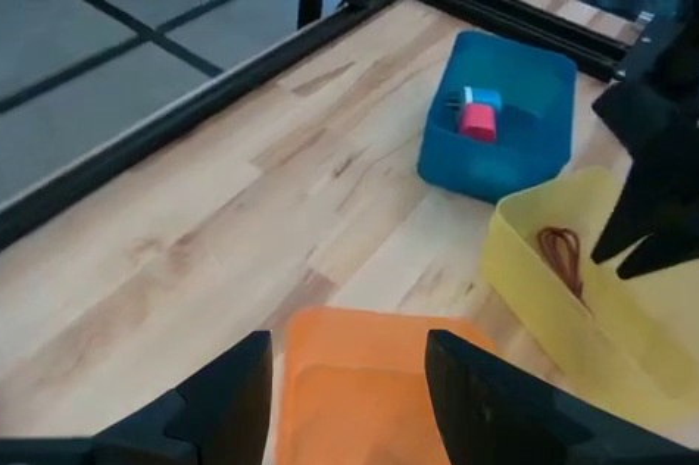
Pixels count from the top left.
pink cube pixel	x=478, y=118
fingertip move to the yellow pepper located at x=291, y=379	Yellow pepper not visible
